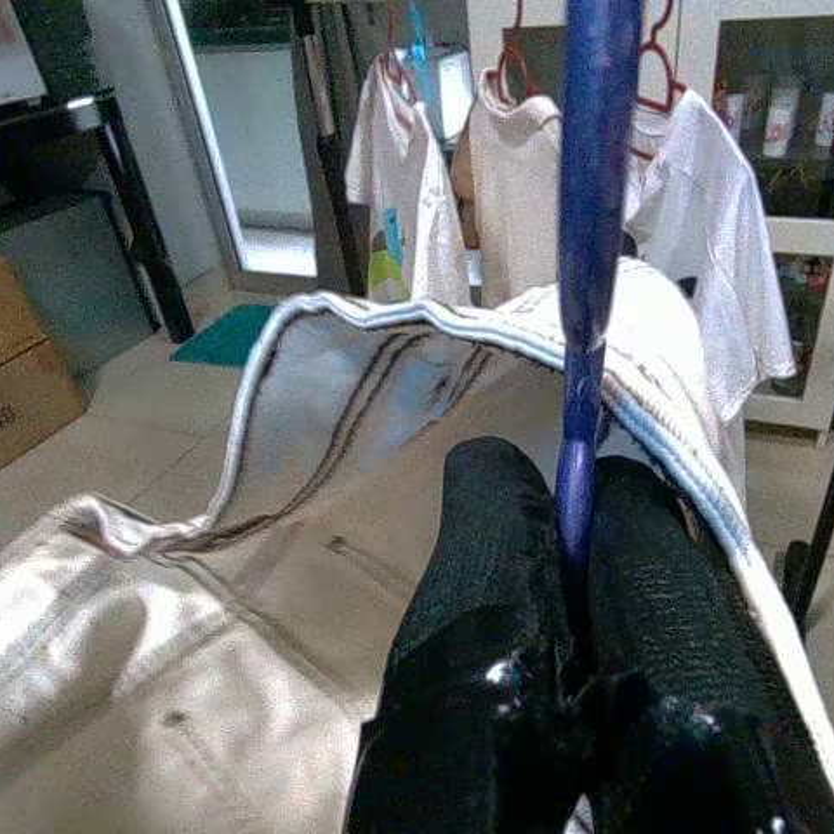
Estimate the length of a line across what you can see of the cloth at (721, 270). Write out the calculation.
Actual span ≈ 30.0 cm
Opposite edges: (647, 110), (771, 376)
Span in pixels = sqrt((771 - 647)^2 + (376 - 110)^2) = 293 px
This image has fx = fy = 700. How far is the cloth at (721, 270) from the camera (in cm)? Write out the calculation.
Depth = focal length * actual span / span in pixels = 700 * 30.0 / 293 = 71.7 cm
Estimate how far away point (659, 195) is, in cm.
72.1
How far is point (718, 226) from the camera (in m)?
0.657
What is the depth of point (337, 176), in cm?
91.5
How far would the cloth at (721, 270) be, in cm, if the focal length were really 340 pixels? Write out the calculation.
Depth = focal length * actual span / span in pixels = 340 * 30.0 / 293 = 34.8 cm
